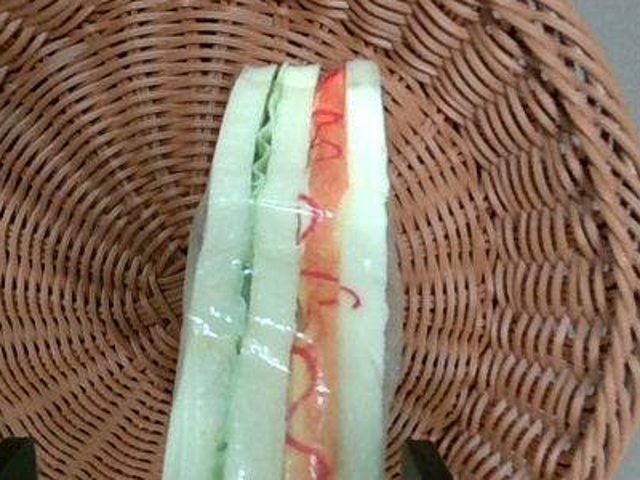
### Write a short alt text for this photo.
Wrapped sandwich in a woven basket

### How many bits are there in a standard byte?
Eight bits

### How far does the sandwich at 288,322 lie from the point of view of this shot?
around 147 millimeters

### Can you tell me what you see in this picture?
A sandwich with pale bread, a green layer and an orange-red filling lies in clear wrapping inside a brown woven basket, with dark gripper tips at the bottom edge.

